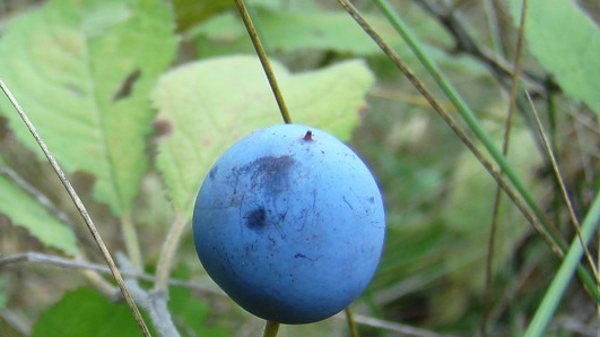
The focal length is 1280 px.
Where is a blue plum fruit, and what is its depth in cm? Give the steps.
Pixel: (289, 223)
Edge pixels: (264, 130), (314, 320)
Size in the image = sqrt((314 - 264)^2 + (320 - 130)^2) = 196 px
Real size ≈ 2.2 cm
Distance = focal length * real size / size in the image = 1280 * 2.2 / 196 = 14.4 cm
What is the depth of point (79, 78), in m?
0.231
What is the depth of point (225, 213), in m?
0.146
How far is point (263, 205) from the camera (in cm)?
14.4
